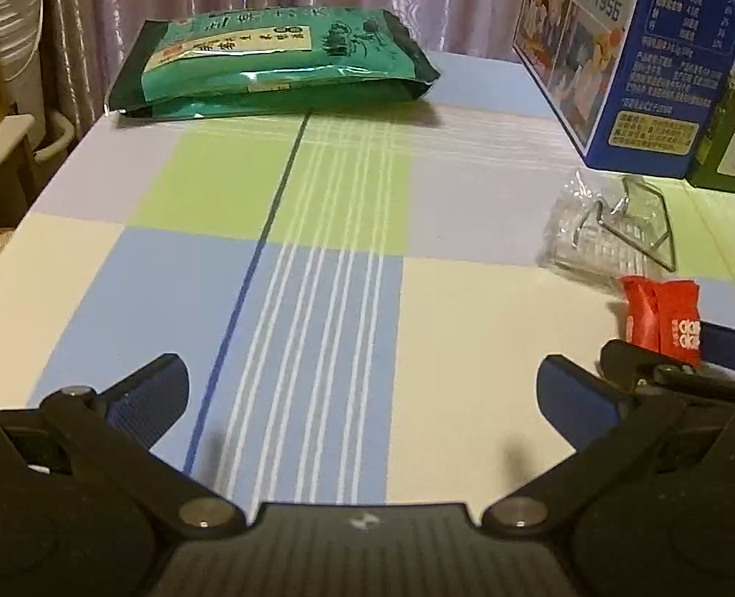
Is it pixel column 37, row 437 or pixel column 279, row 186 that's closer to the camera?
pixel column 37, row 437
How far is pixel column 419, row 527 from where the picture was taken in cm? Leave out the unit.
6.2
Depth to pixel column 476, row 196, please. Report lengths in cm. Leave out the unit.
31.3
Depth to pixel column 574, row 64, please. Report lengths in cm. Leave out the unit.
35.8
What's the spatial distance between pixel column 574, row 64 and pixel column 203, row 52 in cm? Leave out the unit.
27.3
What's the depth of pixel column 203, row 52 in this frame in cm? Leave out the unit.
31.5
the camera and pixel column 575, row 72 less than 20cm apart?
nope
